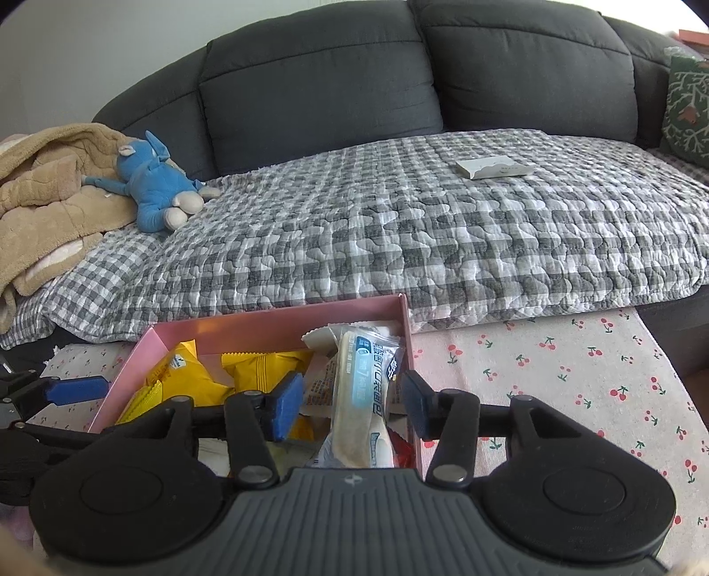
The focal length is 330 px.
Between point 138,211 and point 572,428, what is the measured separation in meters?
0.73

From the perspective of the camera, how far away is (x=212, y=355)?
290mm

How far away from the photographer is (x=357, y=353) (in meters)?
0.17

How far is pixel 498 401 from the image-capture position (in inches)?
7.97

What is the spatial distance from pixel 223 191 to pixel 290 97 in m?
0.26

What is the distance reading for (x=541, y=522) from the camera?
0.125ft

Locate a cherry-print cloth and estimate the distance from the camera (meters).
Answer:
(554, 376), 0.205 meters

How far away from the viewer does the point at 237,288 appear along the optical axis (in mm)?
313

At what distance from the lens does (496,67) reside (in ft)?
1.76

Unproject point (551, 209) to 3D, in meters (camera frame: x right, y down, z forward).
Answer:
(0.191, -0.087, 0.265)

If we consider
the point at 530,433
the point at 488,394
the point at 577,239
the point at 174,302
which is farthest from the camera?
the point at 174,302

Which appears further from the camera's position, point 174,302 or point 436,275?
point 174,302

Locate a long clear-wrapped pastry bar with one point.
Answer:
(361, 398)

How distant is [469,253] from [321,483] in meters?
0.25

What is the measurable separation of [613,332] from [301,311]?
27.1 centimetres

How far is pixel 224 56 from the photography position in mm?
635

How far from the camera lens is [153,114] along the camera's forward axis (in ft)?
2.27

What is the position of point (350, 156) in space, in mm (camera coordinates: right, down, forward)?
(-2, -274, 584)

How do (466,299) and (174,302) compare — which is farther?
(174,302)
